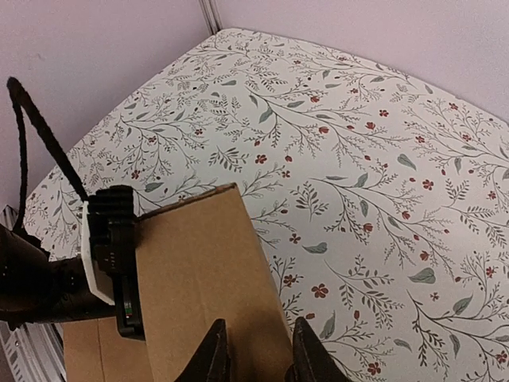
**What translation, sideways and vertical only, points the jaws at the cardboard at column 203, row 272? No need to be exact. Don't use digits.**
left: twenty-four millimetres; up: three millimetres

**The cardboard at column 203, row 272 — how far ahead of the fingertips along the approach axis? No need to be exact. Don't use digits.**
twenty-nine millimetres

